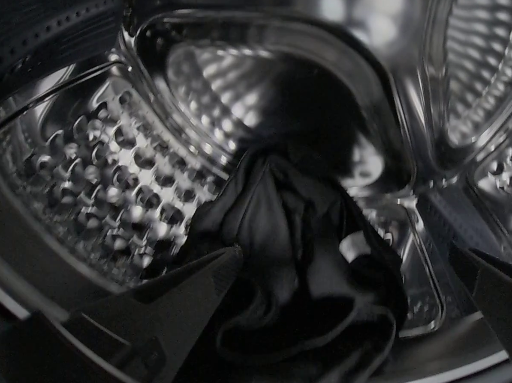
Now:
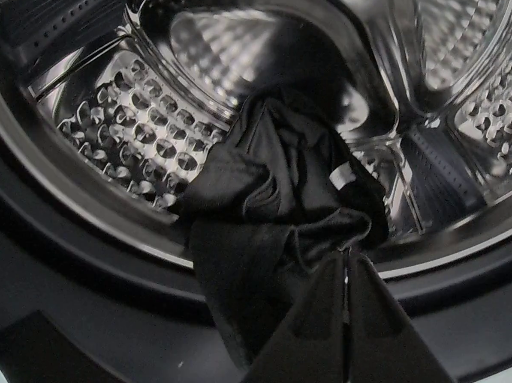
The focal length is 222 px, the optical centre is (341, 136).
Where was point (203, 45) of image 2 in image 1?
[203, 82]
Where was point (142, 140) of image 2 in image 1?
[121, 185]
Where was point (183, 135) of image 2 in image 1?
[171, 182]
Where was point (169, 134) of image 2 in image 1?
[154, 179]
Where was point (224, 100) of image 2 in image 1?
[222, 144]
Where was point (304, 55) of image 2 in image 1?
[316, 104]
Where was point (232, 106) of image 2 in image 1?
[230, 151]
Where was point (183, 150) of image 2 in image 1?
[169, 201]
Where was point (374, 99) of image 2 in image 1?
[389, 153]
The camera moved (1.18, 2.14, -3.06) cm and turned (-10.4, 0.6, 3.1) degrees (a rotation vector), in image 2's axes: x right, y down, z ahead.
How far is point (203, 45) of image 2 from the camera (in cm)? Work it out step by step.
Match in image 1: (203, 82)
Lens distortion: too large to triangulate
Depth ≈ 22.1 cm
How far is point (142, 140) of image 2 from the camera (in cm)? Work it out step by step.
Match in image 1: (121, 185)
Lens distortion: too large to triangulate
Depth ≈ 16.5 cm
